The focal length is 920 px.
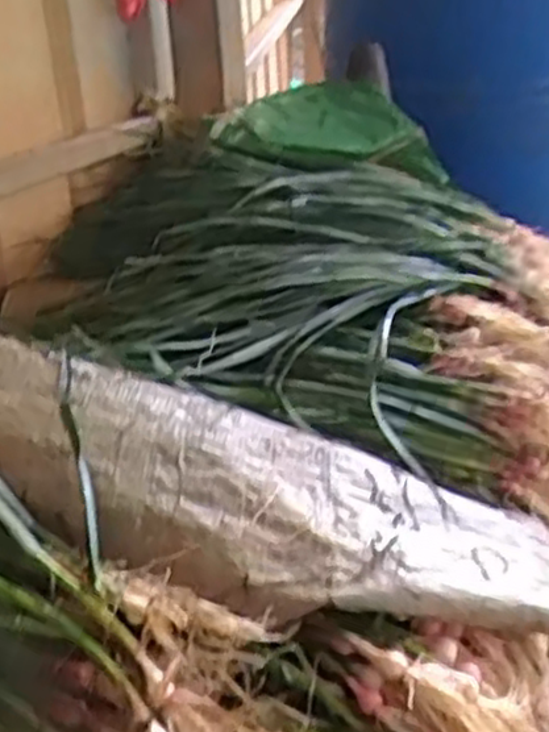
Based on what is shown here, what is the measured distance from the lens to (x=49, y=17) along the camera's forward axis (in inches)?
46.86

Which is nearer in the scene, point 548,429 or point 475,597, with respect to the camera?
point 475,597

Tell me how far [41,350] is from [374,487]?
28.4cm

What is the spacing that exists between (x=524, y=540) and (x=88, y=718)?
13.91 inches

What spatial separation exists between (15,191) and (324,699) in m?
0.766

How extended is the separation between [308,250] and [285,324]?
12.6cm

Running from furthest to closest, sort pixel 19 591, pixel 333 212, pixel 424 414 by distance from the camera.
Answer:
1. pixel 333 212
2. pixel 424 414
3. pixel 19 591

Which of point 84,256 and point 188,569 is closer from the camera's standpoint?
point 188,569

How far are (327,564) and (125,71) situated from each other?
3.182 ft

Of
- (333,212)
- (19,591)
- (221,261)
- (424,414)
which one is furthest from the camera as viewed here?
(333,212)

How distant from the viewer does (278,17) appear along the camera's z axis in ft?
8.428

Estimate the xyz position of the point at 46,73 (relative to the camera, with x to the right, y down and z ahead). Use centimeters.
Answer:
(-29.3, -37.6, 118.7)

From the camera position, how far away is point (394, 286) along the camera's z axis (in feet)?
3.095

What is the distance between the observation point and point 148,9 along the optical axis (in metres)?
1.318

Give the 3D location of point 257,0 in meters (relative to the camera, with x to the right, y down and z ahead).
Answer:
(-0.047, -0.963, 2.465)

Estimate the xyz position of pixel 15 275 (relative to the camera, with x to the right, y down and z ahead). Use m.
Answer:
(-0.317, -0.110, 1.120)

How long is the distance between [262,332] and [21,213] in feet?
1.372

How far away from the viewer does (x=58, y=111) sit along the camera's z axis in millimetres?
1201

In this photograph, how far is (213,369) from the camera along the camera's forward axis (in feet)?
2.625

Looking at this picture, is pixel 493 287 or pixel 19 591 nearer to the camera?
pixel 19 591

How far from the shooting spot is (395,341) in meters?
0.867

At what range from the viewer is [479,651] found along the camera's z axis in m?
0.595

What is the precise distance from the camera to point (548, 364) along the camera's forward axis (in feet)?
2.943
